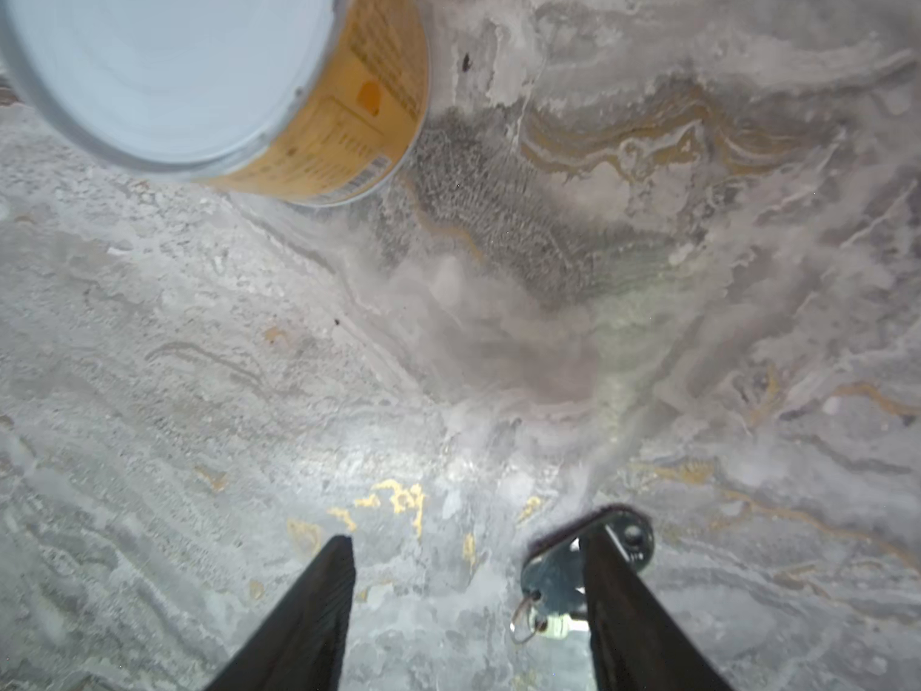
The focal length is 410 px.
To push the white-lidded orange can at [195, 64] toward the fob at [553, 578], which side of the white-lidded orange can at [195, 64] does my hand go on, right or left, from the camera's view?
Left.
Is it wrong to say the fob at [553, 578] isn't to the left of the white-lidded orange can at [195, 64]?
No.
